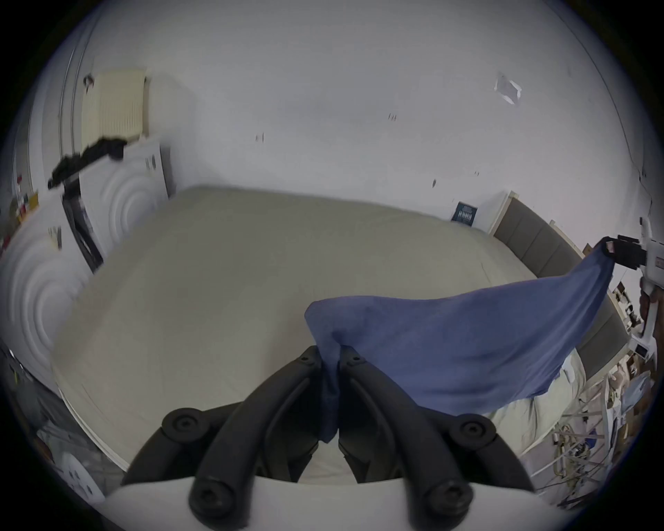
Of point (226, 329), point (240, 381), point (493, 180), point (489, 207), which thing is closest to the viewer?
point (240, 381)

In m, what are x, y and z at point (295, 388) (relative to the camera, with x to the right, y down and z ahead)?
(-0.016, 0.052, 0.072)

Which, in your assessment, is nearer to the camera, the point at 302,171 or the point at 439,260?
the point at 439,260

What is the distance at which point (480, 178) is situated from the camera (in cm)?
89.7

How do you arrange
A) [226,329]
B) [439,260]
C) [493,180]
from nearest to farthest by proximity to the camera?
[226,329]
[439,260]
[493,180]

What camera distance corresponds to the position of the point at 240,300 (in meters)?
0.415

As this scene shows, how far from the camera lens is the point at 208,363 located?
0.965 ft

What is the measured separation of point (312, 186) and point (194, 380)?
3.233ft

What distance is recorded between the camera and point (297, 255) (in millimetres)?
560

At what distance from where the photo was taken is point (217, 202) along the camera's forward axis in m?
0.749

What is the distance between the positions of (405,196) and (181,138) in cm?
136.0

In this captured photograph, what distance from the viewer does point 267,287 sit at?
457 millimetres

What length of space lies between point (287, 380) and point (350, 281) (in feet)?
1.465

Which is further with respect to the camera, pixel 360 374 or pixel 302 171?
pixel 302 171

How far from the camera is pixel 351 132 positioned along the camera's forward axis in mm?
808

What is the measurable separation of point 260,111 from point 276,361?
104.7 centimetres

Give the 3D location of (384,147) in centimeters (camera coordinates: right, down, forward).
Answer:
(26.1, -60.0, 84.7)

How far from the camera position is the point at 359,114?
74.4 cm

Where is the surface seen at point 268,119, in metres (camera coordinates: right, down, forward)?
(-0.312, -0.720, 0.752)

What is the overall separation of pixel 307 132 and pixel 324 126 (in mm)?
89

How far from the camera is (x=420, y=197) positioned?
3.343 feet

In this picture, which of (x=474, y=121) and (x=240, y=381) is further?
(x=474, y=121)

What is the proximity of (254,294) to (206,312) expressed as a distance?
0.122 metres
